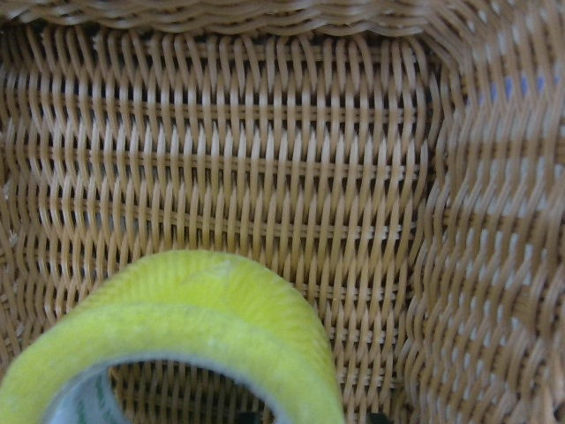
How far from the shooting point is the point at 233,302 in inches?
4.90

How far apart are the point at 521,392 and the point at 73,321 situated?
0.131 meters

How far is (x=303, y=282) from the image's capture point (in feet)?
0.565

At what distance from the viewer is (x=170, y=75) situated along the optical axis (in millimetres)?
158

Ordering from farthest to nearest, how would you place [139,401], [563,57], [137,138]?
1. [139,401]
2. [137,138]
3. [563,57]

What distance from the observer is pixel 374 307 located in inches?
6.73

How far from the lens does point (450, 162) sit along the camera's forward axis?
148mm

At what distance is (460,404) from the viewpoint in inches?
5.64

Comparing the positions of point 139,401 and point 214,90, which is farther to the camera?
point 139,401

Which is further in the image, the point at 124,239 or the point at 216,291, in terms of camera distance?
the point at 124,239

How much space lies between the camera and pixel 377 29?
14.2cm

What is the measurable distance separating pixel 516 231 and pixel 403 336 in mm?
70

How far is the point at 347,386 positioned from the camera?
179mm

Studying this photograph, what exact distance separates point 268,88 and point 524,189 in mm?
95

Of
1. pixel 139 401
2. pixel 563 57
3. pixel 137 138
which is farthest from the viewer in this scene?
pixel 139 401

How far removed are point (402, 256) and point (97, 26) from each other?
0.488 feet

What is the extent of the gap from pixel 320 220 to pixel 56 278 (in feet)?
0.386

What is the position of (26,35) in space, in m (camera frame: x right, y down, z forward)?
(-0.100, -0.069, 0.158)

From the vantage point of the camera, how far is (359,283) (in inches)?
6.71

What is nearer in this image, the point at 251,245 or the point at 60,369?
the point at 60,369

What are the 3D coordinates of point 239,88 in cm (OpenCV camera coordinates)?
(-1.7, -4.9, 15.9)

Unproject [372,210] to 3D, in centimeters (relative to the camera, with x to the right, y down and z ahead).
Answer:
(3.6, -0.1, 16.3)

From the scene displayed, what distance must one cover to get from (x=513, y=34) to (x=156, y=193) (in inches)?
5.36
